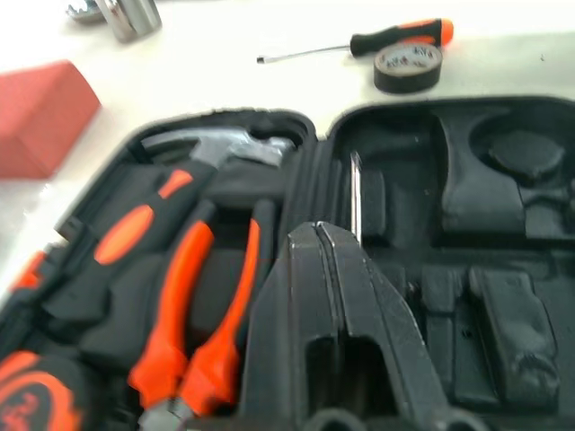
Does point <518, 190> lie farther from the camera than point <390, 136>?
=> no
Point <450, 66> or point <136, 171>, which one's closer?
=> point <136, 171>
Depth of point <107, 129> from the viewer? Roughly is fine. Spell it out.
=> thirty-three centimetres
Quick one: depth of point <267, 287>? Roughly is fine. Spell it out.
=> seven centimetres
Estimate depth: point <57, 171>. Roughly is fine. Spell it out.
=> thirty centimetres
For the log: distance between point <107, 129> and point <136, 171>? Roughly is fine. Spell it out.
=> thirteen centimetres
